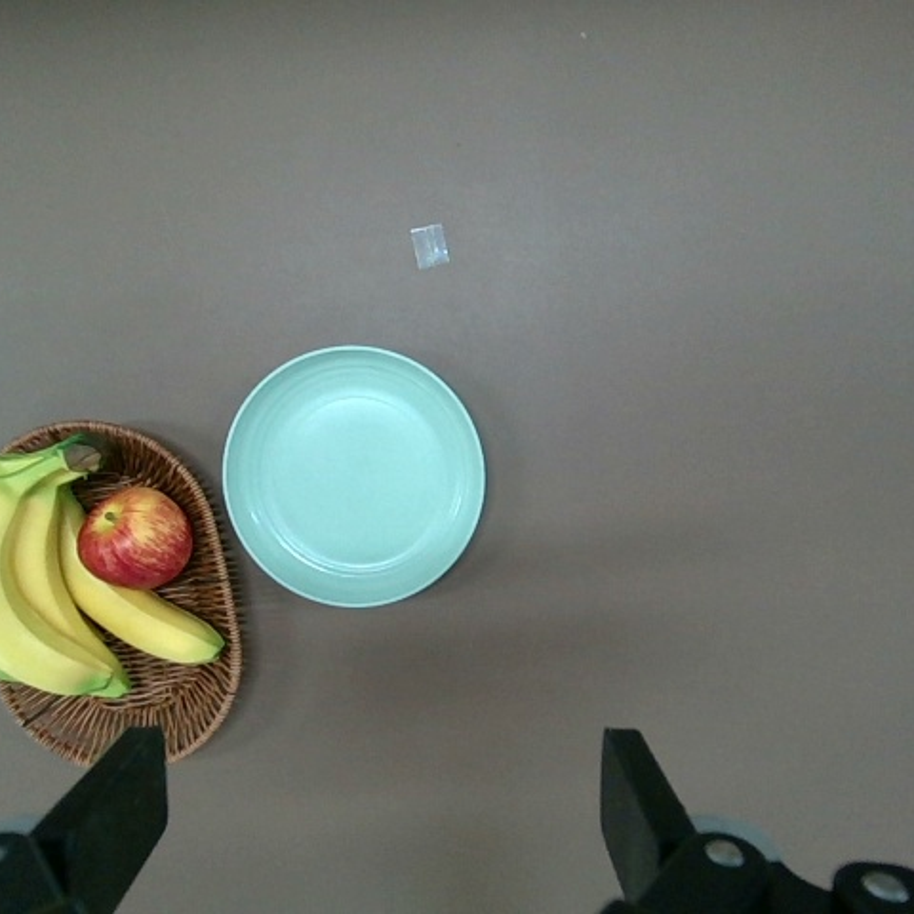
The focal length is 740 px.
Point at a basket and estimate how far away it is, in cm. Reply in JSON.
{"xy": [183, 699], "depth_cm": 59.1}
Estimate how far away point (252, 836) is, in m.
0.61
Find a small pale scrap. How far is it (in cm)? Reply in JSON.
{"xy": [429, 238], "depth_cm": 55.4}
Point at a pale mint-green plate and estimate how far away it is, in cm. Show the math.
Pixel: (353, 456)
Endpoints: (223, 476), (484, 476)
Span in pixels = 484 - 223 = 261 px
Real span ≈ 19.6 cm
Distance = focal length * real span / span in pixels = 740 * 19.6 / 261 = 55.6 cm
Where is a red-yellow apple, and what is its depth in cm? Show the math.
Pixel: (136, 537)
Endpoints: (99, 577), (173, 502)
Span in pixels = sqrt((173 - 99)^2 + (577 - 502)^2) = 105 px
Real span ≈ 7.2 cm
Distance = focal length * real span / span in pixels = 740 * 7.2 / 105 = 50.7 cm
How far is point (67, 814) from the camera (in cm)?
11.6
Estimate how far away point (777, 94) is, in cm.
52.7
